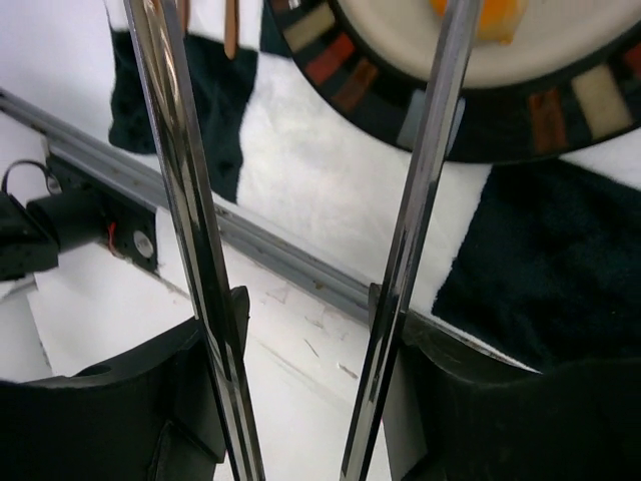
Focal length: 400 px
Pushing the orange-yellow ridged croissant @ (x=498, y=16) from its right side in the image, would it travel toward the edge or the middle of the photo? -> The middle.
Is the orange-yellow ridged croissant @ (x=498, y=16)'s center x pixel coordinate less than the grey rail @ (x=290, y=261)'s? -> No.
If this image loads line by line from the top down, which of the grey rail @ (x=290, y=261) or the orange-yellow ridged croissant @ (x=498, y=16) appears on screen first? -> The orange-yellow ridged croissant.
